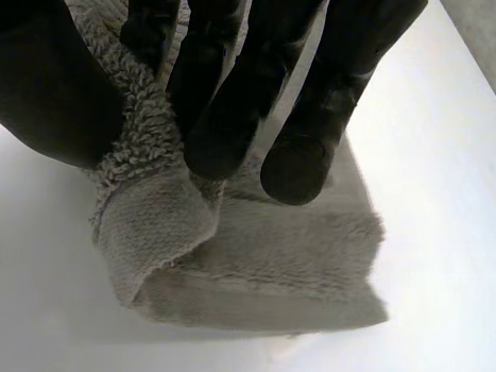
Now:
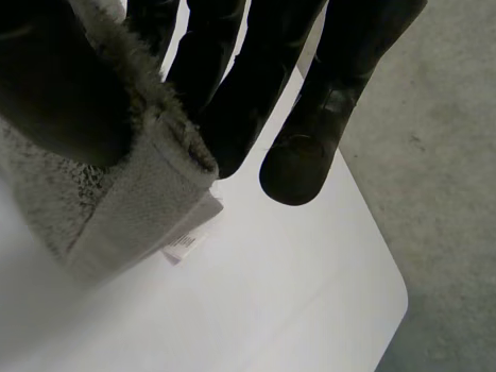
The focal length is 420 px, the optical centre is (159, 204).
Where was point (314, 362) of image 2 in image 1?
out of view
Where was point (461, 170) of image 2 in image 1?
out of view
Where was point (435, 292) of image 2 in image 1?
out of view
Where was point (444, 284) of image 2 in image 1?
out of view
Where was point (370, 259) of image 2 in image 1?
out of view
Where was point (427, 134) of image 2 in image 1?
out of view
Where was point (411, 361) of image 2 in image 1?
out of view
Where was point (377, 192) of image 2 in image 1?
out of view
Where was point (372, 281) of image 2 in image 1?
out of view
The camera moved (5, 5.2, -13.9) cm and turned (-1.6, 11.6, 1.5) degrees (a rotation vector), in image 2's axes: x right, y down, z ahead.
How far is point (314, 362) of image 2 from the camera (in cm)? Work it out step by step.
In image 1: out of view, so can't triangulate
Depth: about 45.4 cm
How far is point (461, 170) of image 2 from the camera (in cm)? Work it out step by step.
In image 1: out of view, so can't triangulate
Depth: about 60.5 cm
